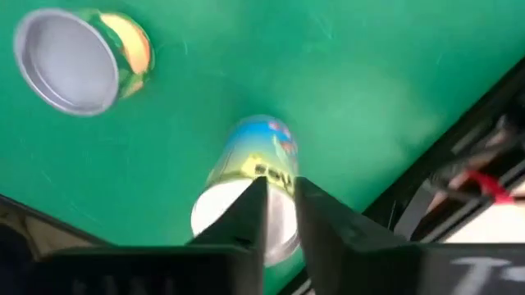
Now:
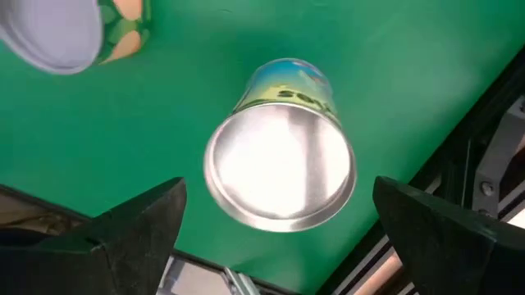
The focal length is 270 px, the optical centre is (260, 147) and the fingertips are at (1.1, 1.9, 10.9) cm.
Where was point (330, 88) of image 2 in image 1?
[295, 150]
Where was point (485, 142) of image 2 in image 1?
[405, 204]
